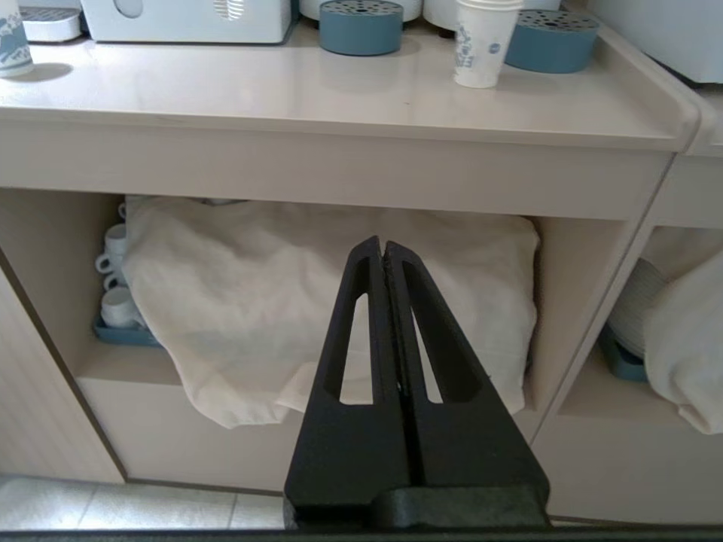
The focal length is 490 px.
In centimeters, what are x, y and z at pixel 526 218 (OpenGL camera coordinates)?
(29.7, 9.5, -90.4)

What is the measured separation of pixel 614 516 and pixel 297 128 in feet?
3.35

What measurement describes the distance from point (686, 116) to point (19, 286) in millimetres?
858

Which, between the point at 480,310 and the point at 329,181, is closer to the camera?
the point at 329,181

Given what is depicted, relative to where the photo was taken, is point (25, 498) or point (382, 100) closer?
point (382, 100)

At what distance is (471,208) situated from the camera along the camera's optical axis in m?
0.57

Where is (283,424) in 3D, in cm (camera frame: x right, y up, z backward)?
(-14.3, -28.0, -88.9)

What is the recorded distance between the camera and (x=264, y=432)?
35.85 inches

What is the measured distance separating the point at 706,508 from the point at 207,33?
4.125 feet

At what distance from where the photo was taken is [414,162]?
53.5 centimetres

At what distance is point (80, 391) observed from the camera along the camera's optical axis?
862mm

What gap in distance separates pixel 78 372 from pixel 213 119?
589mm

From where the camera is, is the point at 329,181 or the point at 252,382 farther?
the point at 252,382

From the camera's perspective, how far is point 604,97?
0.58 meters

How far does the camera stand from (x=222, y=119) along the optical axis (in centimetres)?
50.9

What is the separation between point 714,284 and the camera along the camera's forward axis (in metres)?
0.74

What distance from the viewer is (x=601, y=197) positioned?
0.56 metres
